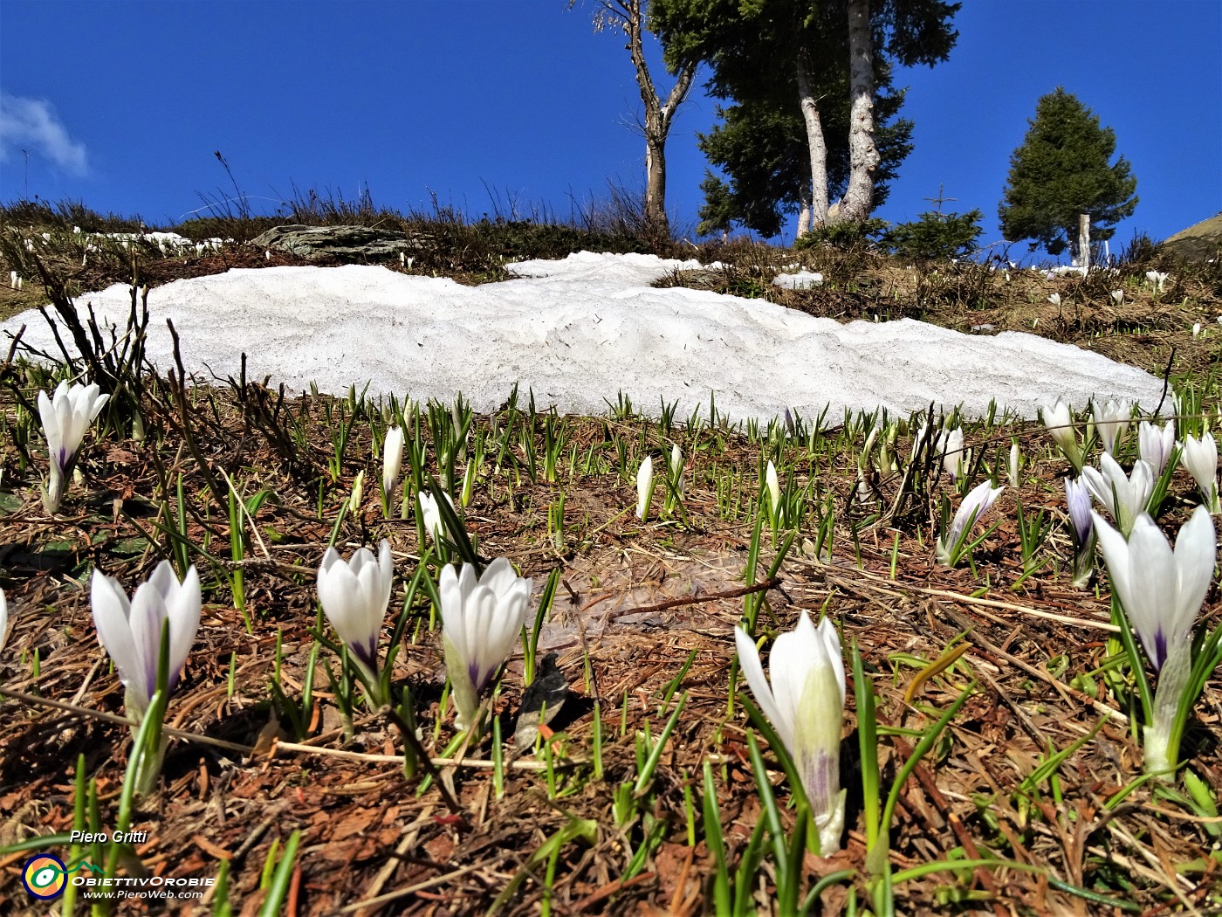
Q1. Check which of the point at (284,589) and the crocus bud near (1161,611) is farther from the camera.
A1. The point at (284,589)

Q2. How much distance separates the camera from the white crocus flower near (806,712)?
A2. 25.0cm

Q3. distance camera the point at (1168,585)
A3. 26.4cm

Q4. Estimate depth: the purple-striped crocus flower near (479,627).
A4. 27.3cm

